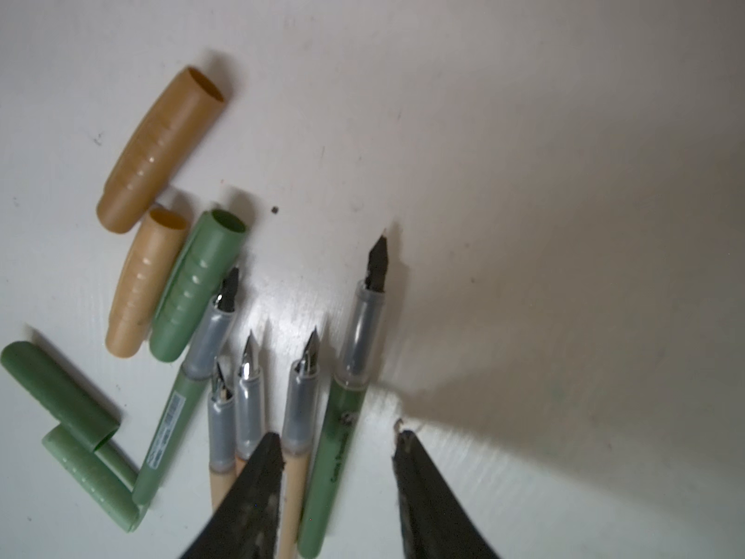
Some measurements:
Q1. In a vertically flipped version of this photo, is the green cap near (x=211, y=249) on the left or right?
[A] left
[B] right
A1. A

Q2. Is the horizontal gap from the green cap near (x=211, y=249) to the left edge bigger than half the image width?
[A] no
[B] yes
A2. A

